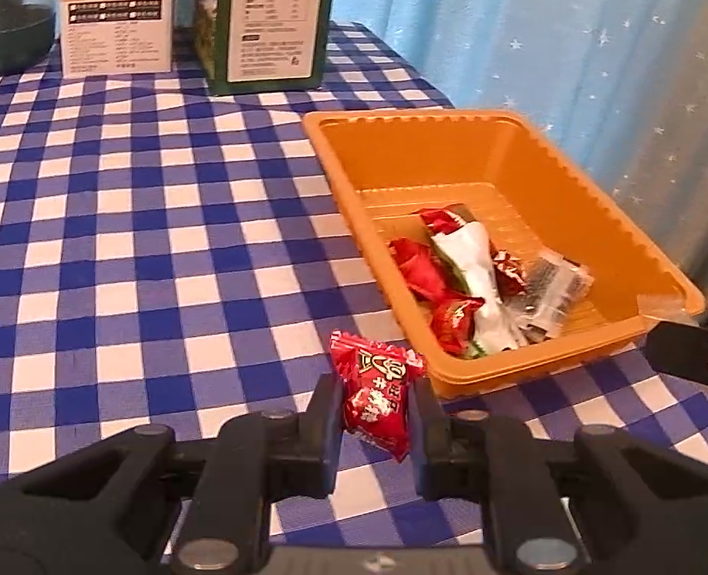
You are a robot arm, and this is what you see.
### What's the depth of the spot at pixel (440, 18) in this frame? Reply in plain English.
I'd say 0.896 metres.

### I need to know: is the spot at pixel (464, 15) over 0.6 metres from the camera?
yes

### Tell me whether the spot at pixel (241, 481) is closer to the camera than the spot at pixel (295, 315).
yes

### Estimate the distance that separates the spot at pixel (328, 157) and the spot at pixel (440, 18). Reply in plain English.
Roughly 0.632 metres.

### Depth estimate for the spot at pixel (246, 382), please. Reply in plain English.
Its depth is about 0.334 metres.

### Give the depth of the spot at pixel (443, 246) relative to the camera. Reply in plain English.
Maybe 0.393 metres.

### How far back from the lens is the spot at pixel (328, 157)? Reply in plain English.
Its depth is about 0.404 metres.

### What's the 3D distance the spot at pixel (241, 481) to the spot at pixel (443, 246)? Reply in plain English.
It's about 0.327 metres.

